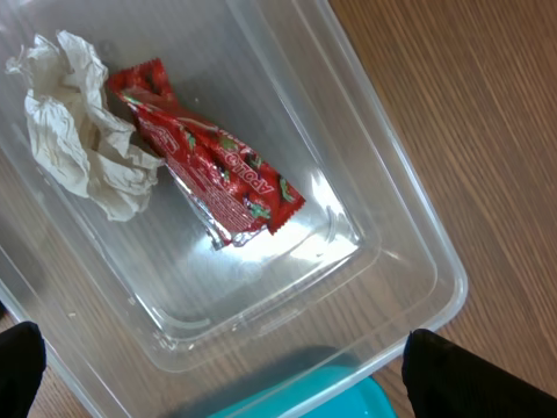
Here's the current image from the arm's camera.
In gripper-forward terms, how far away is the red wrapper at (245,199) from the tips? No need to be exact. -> Approx. 5 in.
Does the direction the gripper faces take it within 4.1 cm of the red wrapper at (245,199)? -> yes
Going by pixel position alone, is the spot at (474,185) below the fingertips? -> No.
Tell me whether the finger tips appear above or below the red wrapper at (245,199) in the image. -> Below.
